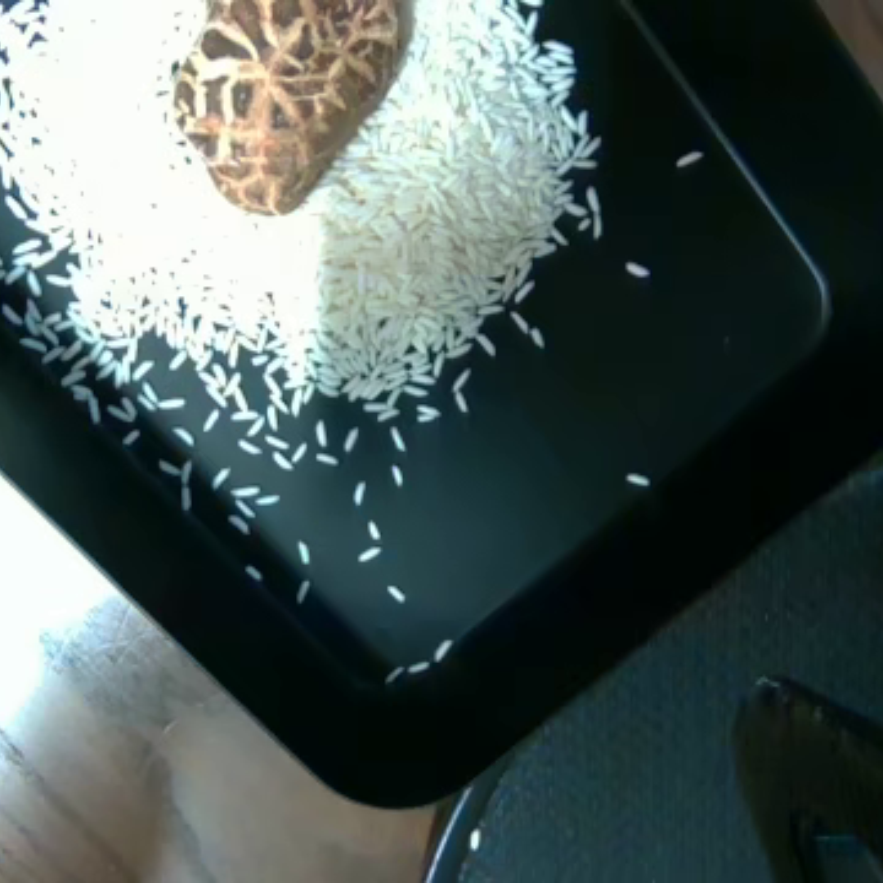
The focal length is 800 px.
How far do I shift left or right to line up with the shallow black tray near x=732, y=376?
Right: 10cm
Depth to the shallow black tray near x=732, y=376, please.
21cm
